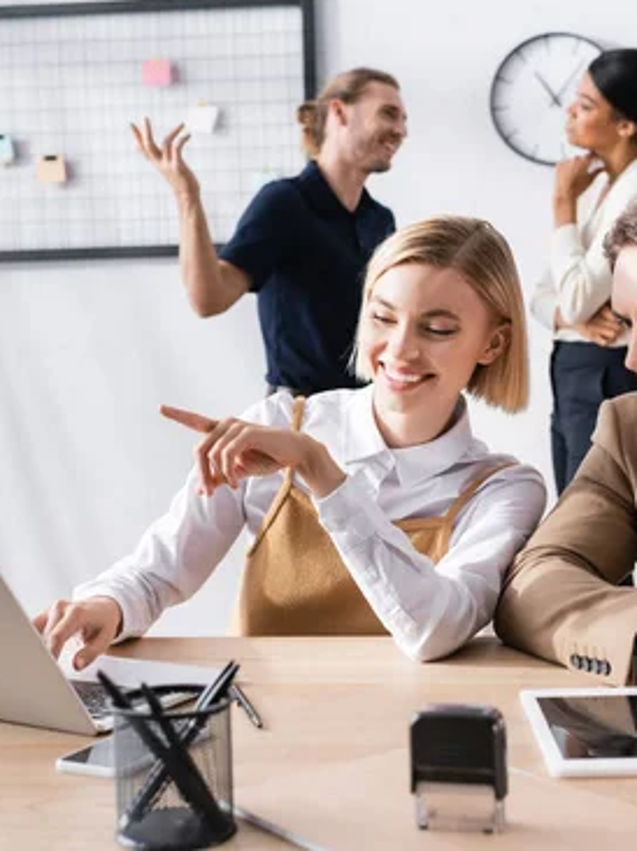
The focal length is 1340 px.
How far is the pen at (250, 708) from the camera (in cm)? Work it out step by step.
Opposite edges: (233, 684), (264, 729)
Real size parallel to the image plane: about 4.6 cm
Size in pixels = sqrt((264 - 233)^2 + (729 - 684)^2) = 55 px
Depth = focal length * real size / size in pixels = 1340 * 4.6 / 55 = 112.1 cm
